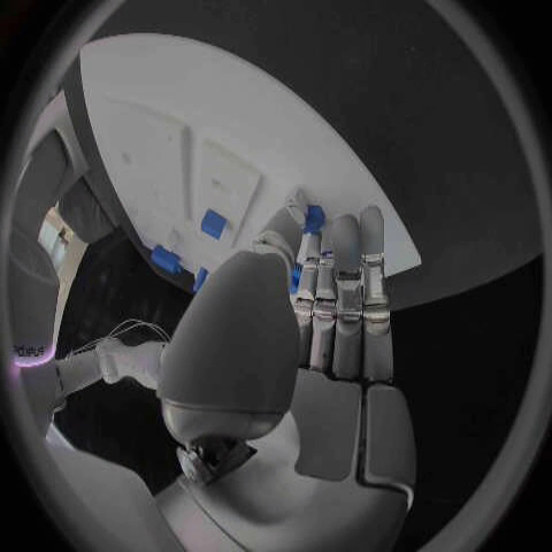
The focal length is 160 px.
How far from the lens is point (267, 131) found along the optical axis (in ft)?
0.27

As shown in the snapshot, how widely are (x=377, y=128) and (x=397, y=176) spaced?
0.03 metres

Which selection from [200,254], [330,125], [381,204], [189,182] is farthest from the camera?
[200,254]

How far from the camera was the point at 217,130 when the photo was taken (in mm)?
84

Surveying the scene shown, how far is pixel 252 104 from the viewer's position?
69 millimetres

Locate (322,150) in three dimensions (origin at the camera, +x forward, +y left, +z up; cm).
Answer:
(8.2, -2.8, 6.3)

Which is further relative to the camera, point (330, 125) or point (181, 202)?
point (181, 202)

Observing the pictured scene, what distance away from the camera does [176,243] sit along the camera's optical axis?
0.24 metres

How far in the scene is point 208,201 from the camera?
13.1 cm

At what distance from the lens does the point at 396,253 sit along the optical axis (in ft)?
0.41

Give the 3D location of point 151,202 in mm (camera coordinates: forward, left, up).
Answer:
(154, 167, 77)

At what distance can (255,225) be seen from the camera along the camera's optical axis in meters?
0.15

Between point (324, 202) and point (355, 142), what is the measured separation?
0.04 m

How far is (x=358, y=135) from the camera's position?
2.76 inches

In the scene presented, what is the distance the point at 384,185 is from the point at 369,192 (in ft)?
0.04

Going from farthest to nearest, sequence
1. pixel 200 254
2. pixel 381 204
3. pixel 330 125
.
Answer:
pixel 200 254
pixel 381 204
pixel 330 125

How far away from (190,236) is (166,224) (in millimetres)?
43

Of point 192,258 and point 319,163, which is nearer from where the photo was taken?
point 319,163

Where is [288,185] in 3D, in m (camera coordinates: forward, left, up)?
(0.109, -0.007, 0.054)

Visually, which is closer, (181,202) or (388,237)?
(388,237)

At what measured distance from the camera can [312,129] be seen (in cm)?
7.4

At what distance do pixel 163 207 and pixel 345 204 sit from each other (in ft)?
0.67

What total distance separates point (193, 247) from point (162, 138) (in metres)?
0.17
